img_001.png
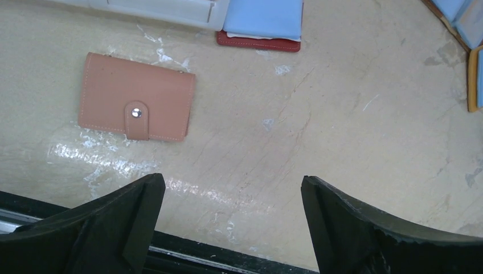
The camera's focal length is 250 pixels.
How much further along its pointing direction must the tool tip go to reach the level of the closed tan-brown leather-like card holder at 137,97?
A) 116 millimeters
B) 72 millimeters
A
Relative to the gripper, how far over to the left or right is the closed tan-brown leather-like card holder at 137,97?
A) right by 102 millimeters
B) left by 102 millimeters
B
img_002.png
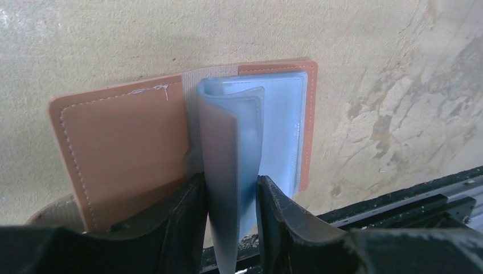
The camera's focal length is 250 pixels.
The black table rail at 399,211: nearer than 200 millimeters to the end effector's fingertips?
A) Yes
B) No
B
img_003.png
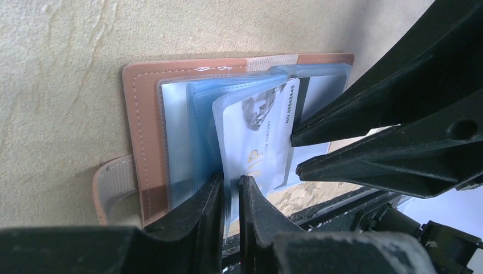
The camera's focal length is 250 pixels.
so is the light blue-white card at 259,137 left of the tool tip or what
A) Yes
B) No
B
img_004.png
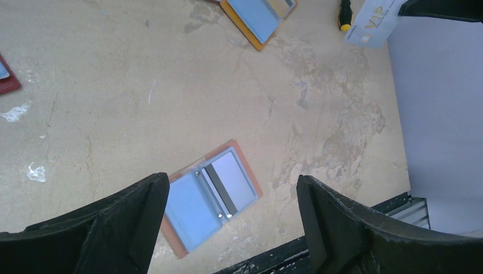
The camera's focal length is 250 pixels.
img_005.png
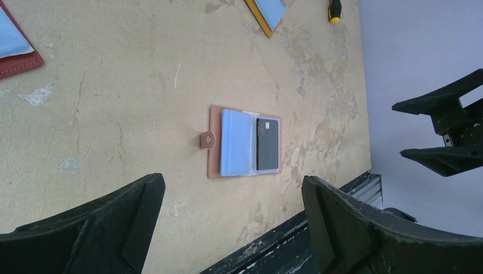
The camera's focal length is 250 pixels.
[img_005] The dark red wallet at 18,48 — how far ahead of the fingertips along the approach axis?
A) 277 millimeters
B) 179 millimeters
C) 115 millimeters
C
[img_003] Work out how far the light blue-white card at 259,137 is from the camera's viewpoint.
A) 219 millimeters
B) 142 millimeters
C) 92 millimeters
B
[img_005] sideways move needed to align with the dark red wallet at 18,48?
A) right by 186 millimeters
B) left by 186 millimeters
B
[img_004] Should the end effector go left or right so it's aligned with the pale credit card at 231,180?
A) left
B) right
A
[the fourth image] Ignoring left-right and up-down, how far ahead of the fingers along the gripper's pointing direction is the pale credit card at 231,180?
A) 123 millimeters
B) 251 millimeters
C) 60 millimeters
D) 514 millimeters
A
